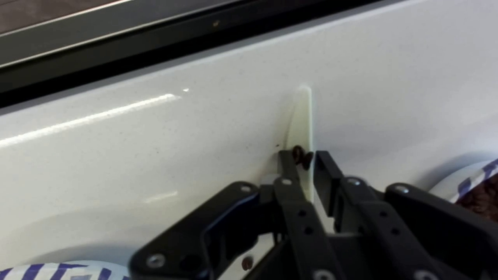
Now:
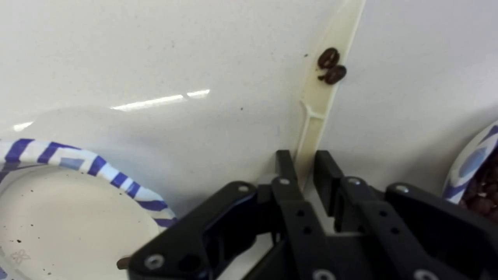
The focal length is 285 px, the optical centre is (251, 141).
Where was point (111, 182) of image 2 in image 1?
out of view
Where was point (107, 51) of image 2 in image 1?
[97, 162]
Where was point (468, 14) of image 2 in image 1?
[414, 96]
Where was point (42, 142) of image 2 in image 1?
[51, 267]
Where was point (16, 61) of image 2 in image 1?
[12, 181]
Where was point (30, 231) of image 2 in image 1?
out of view
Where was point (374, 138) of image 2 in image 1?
hidden
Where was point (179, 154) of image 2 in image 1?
hidden
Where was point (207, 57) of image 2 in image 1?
[190, 156]
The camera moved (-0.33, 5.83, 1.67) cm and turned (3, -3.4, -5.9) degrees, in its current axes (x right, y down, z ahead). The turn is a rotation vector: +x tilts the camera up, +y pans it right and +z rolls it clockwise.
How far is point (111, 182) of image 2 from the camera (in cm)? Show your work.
Match in image 1: out of view, so can't triangulate
Estimated depth ≈ 13.1 cm
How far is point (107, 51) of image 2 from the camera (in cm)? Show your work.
Match in image 1: (97, 162)
Lens distortion: small
Without the rotation = (97, 162) rotated by (-3, 3.4, 5.9) degrees = (116, 161)
Disparity in y = 161 - 51 = 110 px
Pixels from centre = 161 - 141 = 20 px
Depth = (focal length * move down - pixels from centre * move ahead) / disparity = (285 * 5.83 - 20 * 1.67) / 110 = (1661.55 - 33.4) / 110 = 1628.15 / 110 = 14.8 cm
